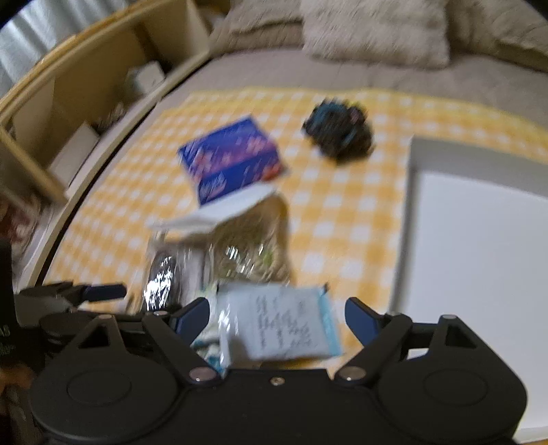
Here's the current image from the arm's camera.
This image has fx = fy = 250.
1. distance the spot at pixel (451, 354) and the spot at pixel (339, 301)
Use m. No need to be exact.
Just about 0.16 m.
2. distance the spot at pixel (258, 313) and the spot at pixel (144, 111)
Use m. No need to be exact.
Just about 0.63 m.
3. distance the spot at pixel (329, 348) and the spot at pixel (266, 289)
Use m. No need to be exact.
Just about 0.07 m.
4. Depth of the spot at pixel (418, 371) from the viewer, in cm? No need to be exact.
5 cm.
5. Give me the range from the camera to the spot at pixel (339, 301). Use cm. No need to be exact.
The depth is 22 cm.
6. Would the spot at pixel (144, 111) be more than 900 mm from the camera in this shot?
No
